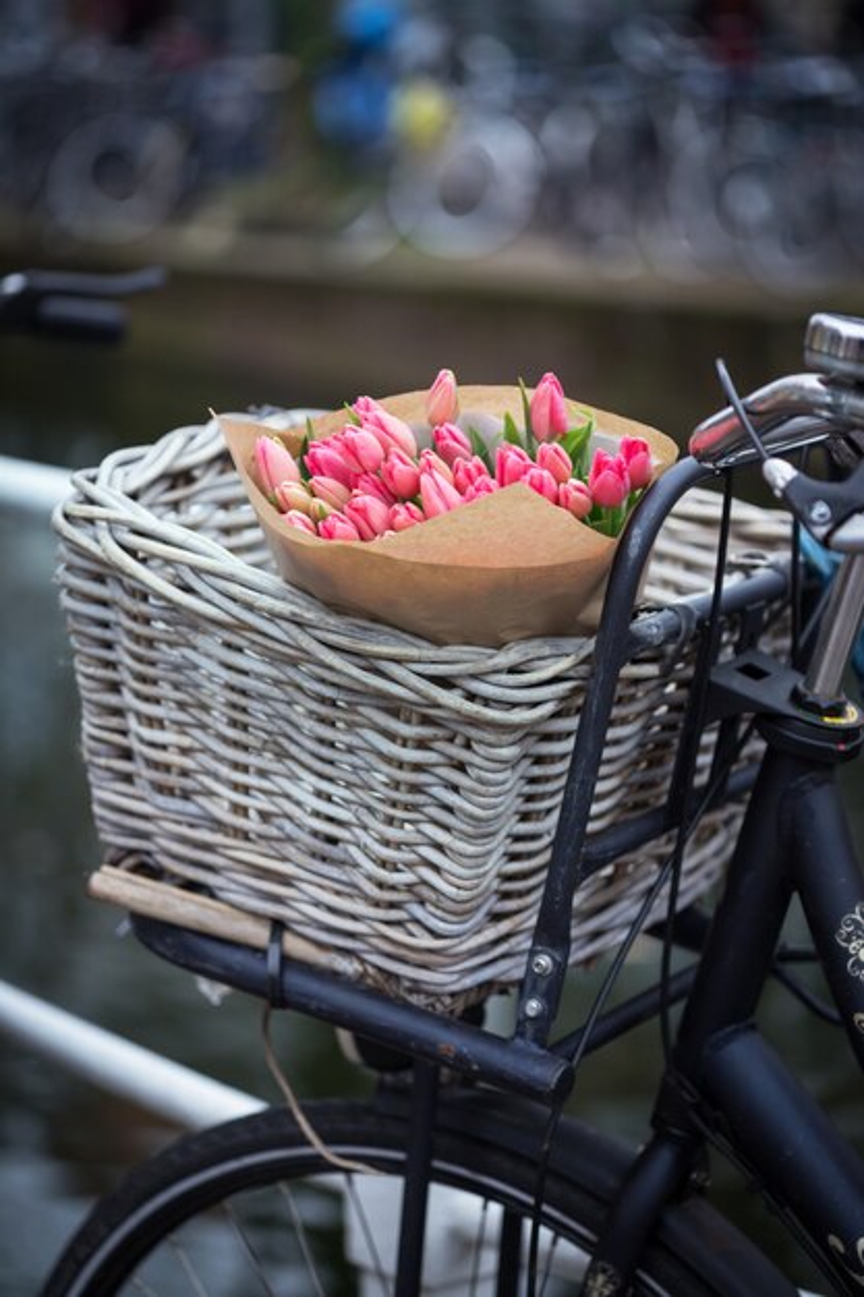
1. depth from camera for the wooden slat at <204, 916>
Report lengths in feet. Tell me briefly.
The wooden slat at <204, 916> sits 6.2 ft from the camera.
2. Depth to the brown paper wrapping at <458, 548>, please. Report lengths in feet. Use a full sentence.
The brown paper wrapping at <458, 548> has a depth from the camera of 5.6 ft.
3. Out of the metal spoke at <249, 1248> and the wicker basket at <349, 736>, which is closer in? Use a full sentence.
Of the metal spoke at <249, 1248> and the wicker basket at <349, 736>, the shallower in depth is the wicker basket.
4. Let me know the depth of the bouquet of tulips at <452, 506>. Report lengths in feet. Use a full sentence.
Looking through the camera, the bouquet of tulips at <452, 506> is about 5.7 ft away.
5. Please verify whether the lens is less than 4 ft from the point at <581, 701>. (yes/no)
no
